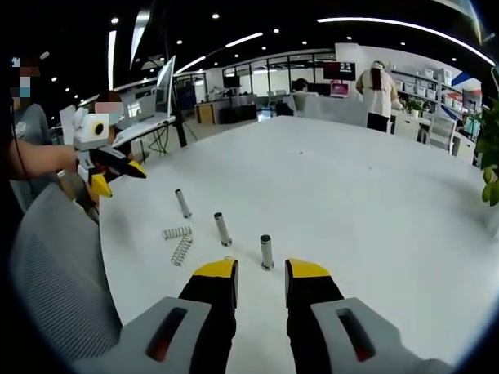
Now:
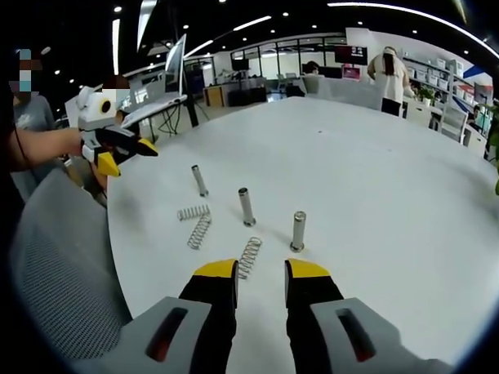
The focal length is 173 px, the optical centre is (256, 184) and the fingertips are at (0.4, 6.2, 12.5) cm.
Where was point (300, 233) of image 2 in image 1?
[269, 254]
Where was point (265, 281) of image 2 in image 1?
[246, 293]
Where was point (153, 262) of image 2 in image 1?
[140, 276]
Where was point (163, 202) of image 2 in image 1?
[151, 221]
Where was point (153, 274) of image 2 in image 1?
[141, 287]
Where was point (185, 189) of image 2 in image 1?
[170, 210]
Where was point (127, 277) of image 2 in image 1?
[118, 288]
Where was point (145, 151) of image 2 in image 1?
[135, 173]
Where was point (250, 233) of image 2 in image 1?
[226, 252]
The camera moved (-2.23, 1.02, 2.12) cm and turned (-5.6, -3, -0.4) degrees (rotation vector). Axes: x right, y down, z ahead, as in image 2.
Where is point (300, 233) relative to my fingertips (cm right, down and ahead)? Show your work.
Same point in image 1: (269, 254)
Lens distortion: too large to triangulate
Depth by eye ≈ 17.0 cm
Right of the camera ≈ 4.6 cm
Down from the camera ≈ 5.2 cm
Offset = (right, down, depth) - fingertips = (4.6, 5.2, 17.0) - (0.4, 6.2, 12.5) = (4.2, -1.0, 4.5) cm
Would the fingertips close on that exact spot? no
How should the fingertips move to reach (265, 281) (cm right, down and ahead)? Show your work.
Same point in image 1: (246, 293)
Lens distortion: too large to triangulate
Depth by eye ≈ 16.1 cm
Right of the camera ≈ 0.9 cm
Down from the camera ≈ 10.2 cm
Offset = (right, down, depth) - fingertips = (0.9, 10.2, 16.1) - (0.4, 6.2, 12.5) = (0.5, 4.0, 3.6) cm
Would the fingertips close on that exact spot? no
